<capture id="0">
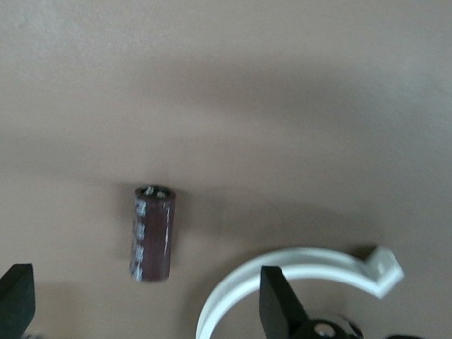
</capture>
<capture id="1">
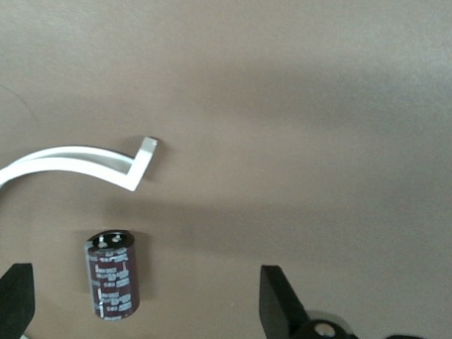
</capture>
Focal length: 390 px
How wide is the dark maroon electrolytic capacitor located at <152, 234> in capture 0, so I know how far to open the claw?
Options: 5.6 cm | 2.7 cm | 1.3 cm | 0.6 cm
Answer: 2.7 cm
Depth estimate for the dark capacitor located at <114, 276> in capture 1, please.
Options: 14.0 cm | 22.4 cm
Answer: 22.4 cm
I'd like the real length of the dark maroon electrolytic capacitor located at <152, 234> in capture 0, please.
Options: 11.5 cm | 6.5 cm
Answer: 6.5 cm
